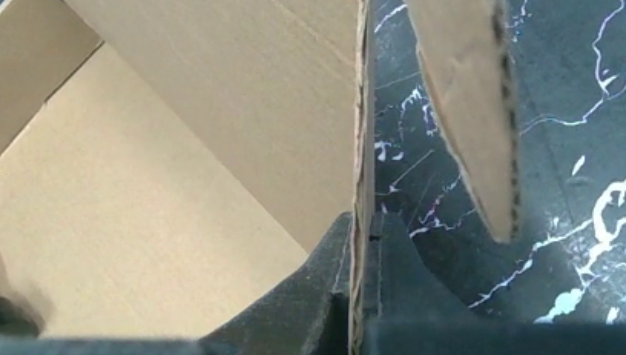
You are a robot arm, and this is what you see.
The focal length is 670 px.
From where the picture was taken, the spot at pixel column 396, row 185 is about 322 millimetres away.
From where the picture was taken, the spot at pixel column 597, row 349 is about 32 millimetres away.
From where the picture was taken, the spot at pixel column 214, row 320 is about 341 millimetres away.
